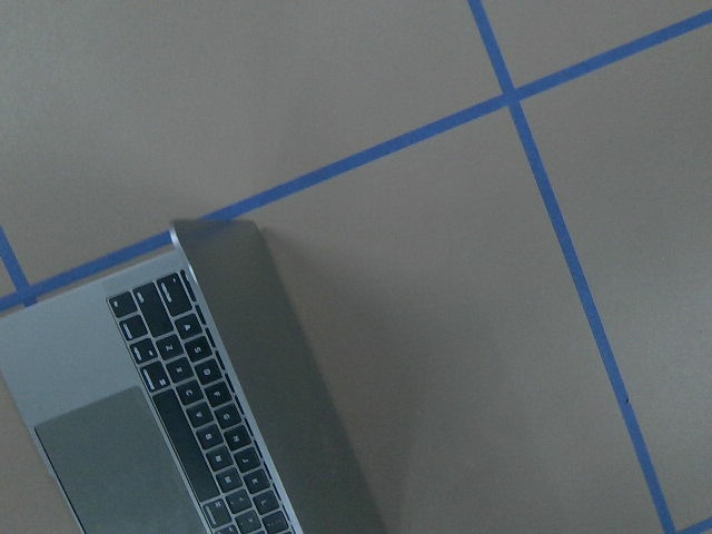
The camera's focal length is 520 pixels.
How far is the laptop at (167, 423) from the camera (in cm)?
40.1
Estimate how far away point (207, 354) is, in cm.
39.8
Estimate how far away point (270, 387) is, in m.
0.249
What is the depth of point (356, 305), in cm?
40.8
